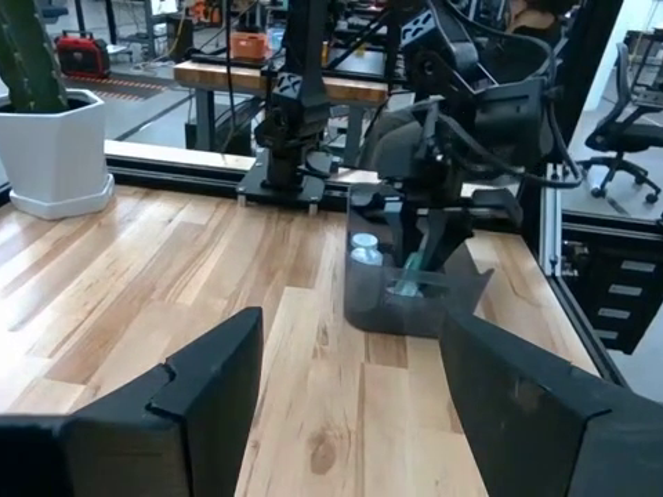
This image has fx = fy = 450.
Could you tell me how far apart the point at (629, 167) and the point at (50, 326) really are? Tell me briefly.
Between the point at (629, 167) and the point at (50, 326), the distance is 4012 mm.
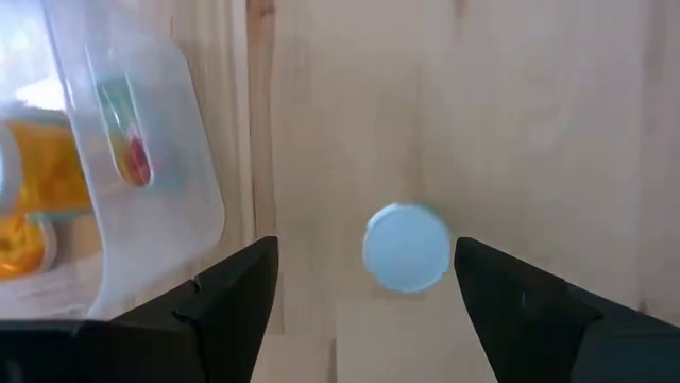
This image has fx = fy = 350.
Could you tell me how far apart the point at (594, 51) and the point at (423, 192) really are? Tell me briefly.
Between the point at (594, 51) and the point at (423, 192), the distance is 94 mm.
